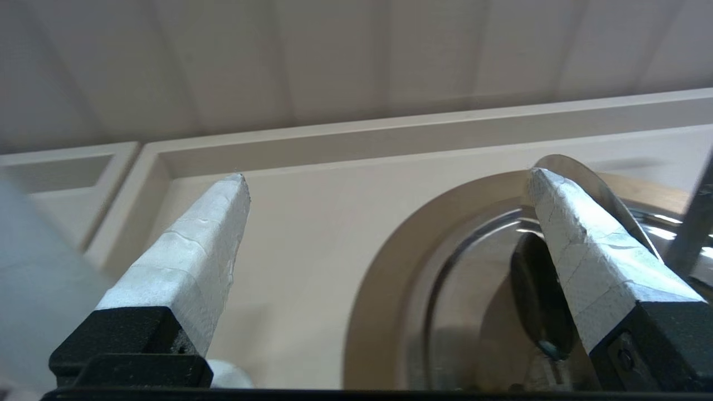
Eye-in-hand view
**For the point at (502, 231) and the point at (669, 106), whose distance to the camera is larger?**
The point at (669, 106)

